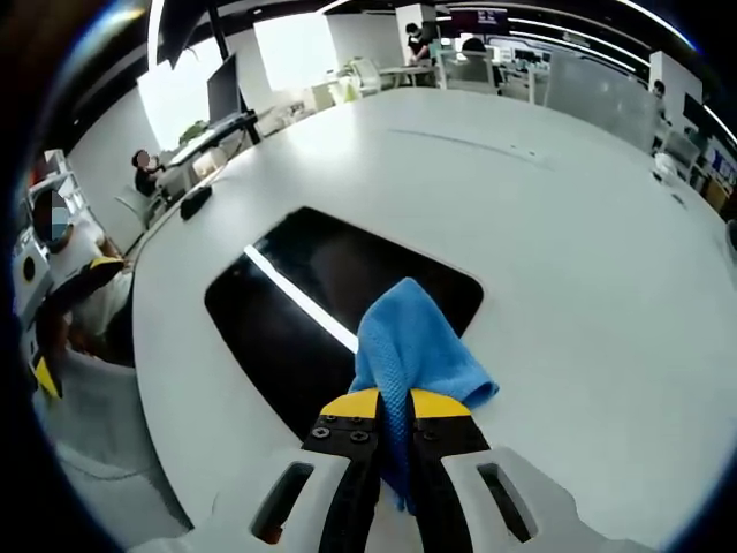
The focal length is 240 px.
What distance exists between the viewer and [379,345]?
4.75 inches

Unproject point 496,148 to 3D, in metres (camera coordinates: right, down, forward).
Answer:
(0.177, -0.214, 0.315)

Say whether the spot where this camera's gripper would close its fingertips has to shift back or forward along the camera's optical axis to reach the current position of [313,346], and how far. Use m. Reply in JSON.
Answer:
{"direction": "forward", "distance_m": 0.029}

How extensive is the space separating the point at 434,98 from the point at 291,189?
2.028 feet

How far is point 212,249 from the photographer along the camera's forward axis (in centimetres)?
26.1

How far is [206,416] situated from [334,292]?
5.93 inches

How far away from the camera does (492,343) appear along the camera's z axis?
0.142 m

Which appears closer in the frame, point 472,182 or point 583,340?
point 583,340

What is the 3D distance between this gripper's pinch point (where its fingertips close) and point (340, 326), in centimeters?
6.1

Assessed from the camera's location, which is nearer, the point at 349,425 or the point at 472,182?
the point at 349,425

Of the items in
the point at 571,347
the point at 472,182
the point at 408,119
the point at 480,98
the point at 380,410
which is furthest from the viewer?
the point at 480,98

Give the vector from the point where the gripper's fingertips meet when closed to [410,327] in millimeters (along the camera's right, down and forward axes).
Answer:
(2, -31, 1)

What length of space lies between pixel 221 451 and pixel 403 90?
3.815ft

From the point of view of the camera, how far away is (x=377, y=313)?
0.445ft

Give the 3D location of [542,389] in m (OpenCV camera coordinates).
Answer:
(0.097, 0.066, 0.117)

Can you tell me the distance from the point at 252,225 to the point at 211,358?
0.178 meters

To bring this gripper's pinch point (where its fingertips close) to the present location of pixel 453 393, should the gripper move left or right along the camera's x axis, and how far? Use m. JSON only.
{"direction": "right", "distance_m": 0.021}

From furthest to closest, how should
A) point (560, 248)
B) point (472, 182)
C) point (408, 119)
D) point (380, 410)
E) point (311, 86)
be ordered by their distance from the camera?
point (311, 86), point (408, 119), point (472, 182), point (560, 248), point (380, 410)

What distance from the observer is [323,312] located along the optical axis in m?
0.172

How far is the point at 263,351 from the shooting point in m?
0.159

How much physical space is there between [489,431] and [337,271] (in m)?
0.159

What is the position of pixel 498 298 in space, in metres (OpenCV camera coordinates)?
(0.080, 0.012, 0.161)

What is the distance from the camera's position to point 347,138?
1.353 feet

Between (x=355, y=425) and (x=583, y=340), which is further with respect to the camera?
(x=583, y=340)

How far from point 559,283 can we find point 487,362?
0.092 meters

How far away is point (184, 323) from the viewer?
192 millimetres

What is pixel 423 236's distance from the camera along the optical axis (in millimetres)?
209
